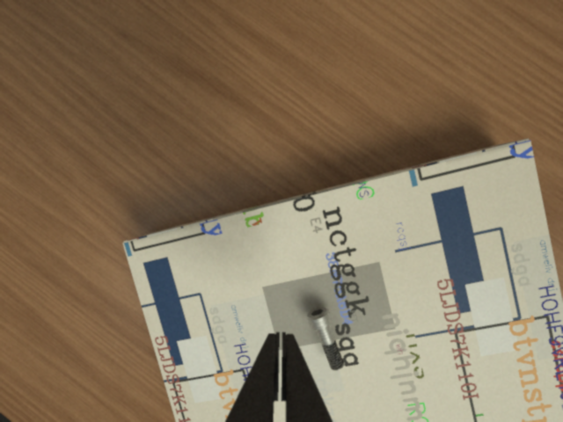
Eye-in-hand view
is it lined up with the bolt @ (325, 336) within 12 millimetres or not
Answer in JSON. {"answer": false}
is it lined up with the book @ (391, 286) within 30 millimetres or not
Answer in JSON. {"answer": false}
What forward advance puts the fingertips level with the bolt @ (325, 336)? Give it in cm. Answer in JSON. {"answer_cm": 3.2}
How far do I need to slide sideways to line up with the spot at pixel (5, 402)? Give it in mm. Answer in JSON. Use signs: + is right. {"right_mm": -209}
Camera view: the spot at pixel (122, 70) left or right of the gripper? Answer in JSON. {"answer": "left"}
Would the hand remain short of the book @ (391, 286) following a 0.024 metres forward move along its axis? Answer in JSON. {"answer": true}
